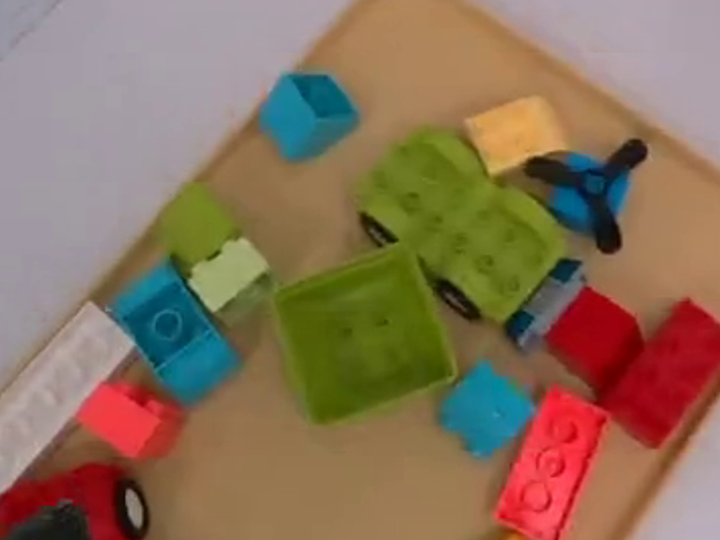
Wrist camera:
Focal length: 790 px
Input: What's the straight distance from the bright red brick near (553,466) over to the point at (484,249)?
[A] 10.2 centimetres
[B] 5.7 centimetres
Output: [A] 10.2 centimetres
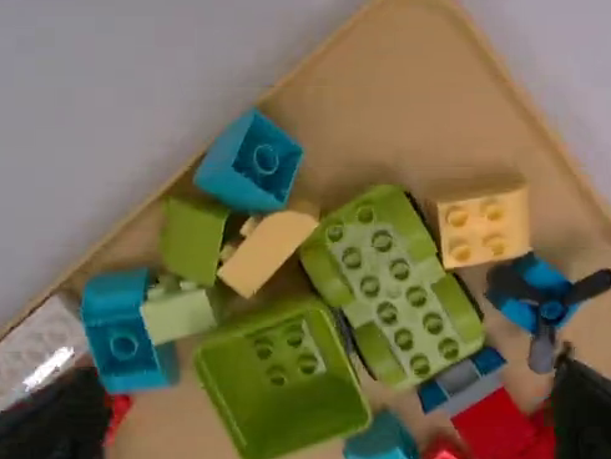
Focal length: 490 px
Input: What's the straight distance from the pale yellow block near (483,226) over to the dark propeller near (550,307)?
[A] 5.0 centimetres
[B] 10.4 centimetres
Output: [A] 5.0 centimetres
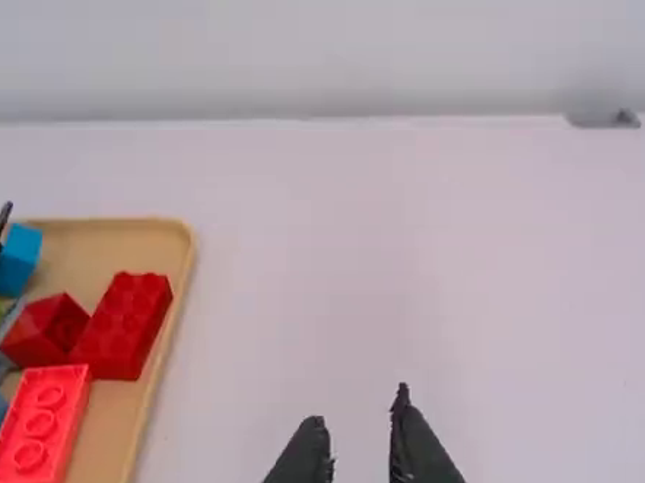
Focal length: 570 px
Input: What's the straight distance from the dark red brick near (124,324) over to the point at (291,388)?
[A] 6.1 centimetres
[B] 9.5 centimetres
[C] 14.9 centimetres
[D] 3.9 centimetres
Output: [B] 9.5 centimetres
